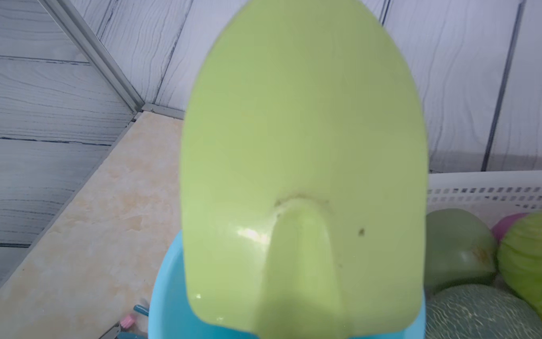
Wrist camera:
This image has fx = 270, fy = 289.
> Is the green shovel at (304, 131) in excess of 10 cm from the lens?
No.
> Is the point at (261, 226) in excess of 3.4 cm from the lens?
Yes.
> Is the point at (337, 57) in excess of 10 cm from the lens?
No.
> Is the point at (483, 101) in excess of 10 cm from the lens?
Yes.
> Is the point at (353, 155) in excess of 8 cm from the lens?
No.
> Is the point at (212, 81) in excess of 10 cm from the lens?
No.
